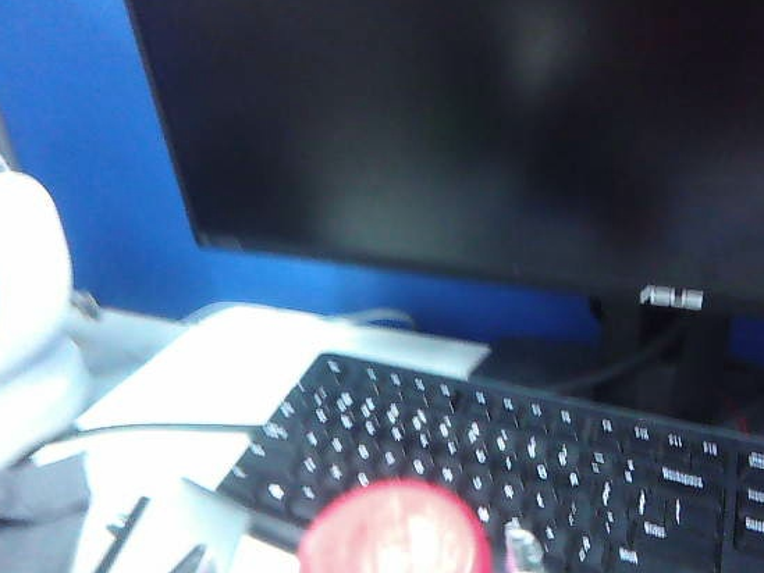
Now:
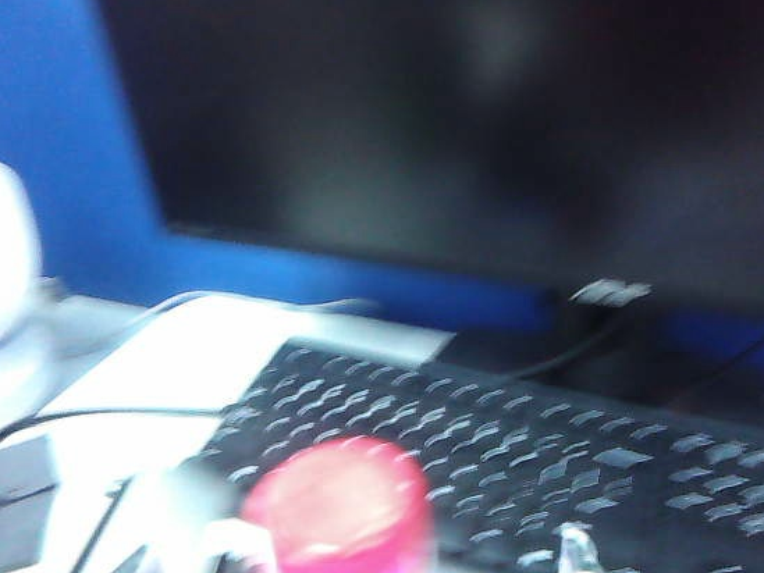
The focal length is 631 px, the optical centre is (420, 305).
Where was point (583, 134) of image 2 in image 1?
[636, 132]
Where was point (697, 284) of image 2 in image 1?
[762, 293]
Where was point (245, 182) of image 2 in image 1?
[276, 191]
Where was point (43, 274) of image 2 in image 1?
[75, 288]
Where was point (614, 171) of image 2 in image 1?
[670, 172]
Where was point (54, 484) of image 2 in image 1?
[84, 503]
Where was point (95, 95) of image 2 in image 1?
[127, 106]
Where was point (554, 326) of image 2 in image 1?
[600, 338]
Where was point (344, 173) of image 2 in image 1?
[378, 179]
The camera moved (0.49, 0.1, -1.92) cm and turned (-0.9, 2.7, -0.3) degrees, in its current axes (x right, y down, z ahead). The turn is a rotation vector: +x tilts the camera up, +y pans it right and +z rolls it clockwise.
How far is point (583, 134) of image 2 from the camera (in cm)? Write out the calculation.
Match in image 1: (636, 132)
Lens distortion: small
Without the rotation = (636, 132) rotated by (0.9, -2.7, 0.3) degrees = (605, 125)
Parallax in x = 605 - 583 = 22 px
Pixels from centre = 605 - 420 = 185 px
Depth = (focal length × move right - pixels from centre × move ahead) / parallax = (631 × 0.49 - 185 × (-1.92)) / 22 = (309.19 - (-355.2)) / 22 = 664.39 / 22 = 30.2 cm
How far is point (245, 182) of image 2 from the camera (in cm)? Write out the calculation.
Match in image 1: (276, 191)
Lens distortion: small
Without the rotation = (276, 191) rotated by (0.9, -2.7, 0.3) degrees = (245, 178)
Parallax in y = 178 - 182 = -4 px, too small to triangulate
Estimated depth ≈ 38.8 cm
